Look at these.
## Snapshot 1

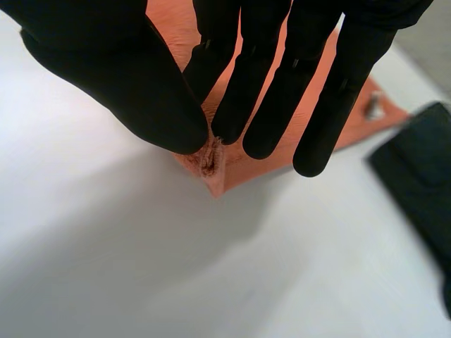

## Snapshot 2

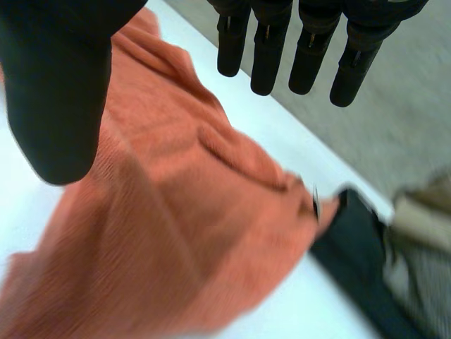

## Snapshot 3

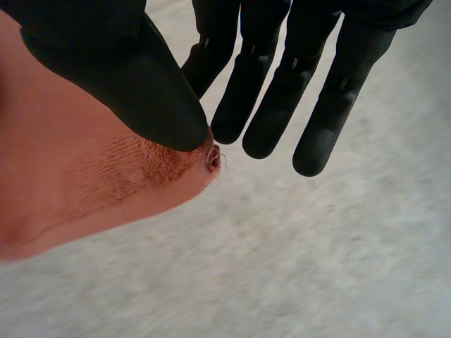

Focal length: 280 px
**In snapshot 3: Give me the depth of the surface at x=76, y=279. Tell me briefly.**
Somewhere near 495 mm.

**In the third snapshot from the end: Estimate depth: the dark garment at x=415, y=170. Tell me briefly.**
Roughly 239 mm.

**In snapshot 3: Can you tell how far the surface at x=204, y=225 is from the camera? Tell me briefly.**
The camera is 580 mm from the surface at x=204, y=225.

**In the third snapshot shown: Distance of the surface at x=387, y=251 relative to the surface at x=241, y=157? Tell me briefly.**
Close to 457 mm.

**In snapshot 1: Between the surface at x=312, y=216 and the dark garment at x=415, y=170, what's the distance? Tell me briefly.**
Just about 110 mm.

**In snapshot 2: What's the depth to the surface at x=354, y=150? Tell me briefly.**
About 640 mm from the camera.

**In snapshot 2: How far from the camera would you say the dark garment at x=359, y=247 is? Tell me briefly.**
279 mm or so.

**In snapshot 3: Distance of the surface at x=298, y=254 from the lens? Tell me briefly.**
The surface at x=298, y=254 sits about 634 mm away.

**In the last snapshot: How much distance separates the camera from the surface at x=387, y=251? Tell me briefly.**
705 mm from the camera.

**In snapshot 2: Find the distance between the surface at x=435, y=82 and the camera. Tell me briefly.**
Estimated at 535 mm.

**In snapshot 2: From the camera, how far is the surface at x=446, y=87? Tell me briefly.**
About 530 mm.

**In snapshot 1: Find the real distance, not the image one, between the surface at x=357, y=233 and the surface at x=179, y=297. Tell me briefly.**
It comes to 149 mm.

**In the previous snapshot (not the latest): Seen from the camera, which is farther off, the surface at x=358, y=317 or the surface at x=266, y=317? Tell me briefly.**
Farther: the surface at x=358, y=317

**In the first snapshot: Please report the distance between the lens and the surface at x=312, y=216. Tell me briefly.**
Close to 210 mm.

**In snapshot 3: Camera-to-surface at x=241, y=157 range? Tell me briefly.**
The camera is 623 mm from the surface at x=241, y=157.

